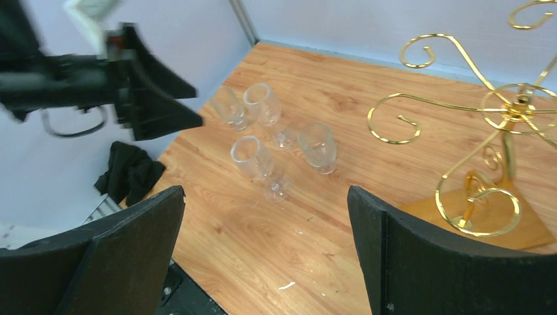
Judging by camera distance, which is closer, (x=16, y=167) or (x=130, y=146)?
(x=16, y=167)

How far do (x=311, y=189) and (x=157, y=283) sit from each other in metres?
0.535

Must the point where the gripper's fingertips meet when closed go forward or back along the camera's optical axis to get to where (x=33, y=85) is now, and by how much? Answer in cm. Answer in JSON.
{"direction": "forward", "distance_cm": 12.9}

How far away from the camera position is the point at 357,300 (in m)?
0.492

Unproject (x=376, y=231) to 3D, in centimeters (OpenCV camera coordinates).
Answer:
(3.8, 2.9, 10.7)

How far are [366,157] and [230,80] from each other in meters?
0.536

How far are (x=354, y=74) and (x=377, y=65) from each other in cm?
6.4

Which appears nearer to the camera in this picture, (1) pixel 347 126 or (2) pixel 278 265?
(2) pixel 278 265

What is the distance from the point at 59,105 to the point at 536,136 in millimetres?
764

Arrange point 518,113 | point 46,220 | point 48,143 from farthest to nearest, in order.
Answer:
point 46,220 > point 48,143 > point 518,113

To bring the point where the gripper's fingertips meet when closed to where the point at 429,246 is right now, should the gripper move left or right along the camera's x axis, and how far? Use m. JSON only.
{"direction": "right", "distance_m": 0.045}

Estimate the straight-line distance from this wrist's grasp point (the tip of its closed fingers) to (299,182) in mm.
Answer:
511

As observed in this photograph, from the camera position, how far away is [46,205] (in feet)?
2.393

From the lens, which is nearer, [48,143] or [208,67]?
[48,143]

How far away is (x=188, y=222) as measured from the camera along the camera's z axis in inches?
27.46

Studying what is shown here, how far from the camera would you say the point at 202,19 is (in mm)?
872

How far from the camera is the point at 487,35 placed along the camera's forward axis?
568mm

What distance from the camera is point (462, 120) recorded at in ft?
1.965

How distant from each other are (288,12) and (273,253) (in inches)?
26.92

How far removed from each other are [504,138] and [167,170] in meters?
0.769

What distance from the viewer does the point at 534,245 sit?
1.424 ft

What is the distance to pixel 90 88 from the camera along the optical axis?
29.3 cm

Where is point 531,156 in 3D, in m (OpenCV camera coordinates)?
(0.473, 0.001, 0.517)

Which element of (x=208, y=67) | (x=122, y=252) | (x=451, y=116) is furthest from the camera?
(x=208, y=67)

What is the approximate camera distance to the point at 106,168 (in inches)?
32.11

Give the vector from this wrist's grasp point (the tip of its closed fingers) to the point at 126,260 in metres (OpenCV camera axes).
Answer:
(-0.044, 0.015, -0.056)

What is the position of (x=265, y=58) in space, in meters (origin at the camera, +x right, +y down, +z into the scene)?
(-0.034, -0.325, 0.944)
